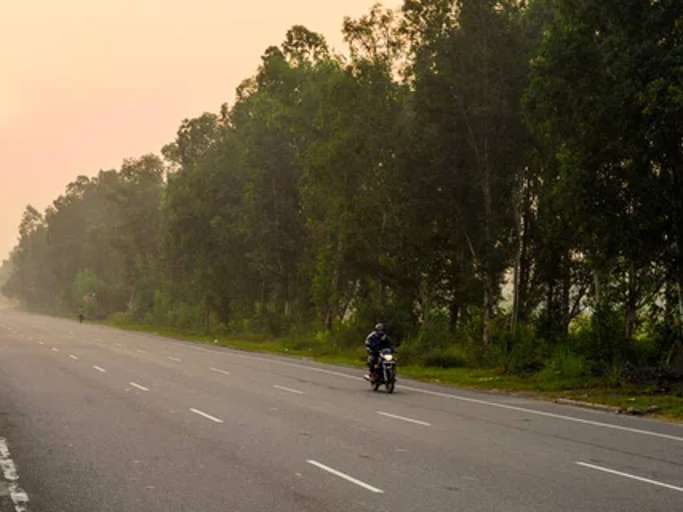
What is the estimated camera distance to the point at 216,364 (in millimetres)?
33486

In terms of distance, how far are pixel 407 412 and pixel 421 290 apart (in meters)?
24.3

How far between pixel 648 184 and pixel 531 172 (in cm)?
1126

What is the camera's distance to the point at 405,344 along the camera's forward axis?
37647mm

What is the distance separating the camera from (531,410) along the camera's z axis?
20.2 metres

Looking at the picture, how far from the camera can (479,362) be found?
105 ft

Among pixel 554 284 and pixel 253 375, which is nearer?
pixel 253 375

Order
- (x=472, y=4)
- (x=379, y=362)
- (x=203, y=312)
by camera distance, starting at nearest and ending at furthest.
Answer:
(x=379, y=362) < (x=472, y=4) < (x=203, y=312)

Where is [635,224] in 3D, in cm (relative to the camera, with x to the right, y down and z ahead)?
(883, -94, 2663)

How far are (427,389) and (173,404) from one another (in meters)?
8.48

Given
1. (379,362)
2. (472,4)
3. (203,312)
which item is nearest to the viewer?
(379,362)

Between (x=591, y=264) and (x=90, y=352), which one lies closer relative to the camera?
(x=591, y=264)

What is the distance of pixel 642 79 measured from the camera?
2518cm

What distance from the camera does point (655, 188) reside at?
26496 millimetres

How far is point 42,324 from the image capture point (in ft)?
258

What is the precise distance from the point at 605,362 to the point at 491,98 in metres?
12.8

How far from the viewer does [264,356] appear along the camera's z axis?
40.7m

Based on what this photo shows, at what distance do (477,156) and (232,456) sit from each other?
987 inches

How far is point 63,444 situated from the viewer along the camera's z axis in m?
14.0

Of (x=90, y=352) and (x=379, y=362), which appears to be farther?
(x=90, y=352)

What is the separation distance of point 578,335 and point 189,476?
69.2 feet

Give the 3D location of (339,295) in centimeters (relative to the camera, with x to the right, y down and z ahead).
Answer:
(-8, 210, 4802)

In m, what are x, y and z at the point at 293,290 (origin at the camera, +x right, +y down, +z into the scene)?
(-3.26, 2.34, 60.96)
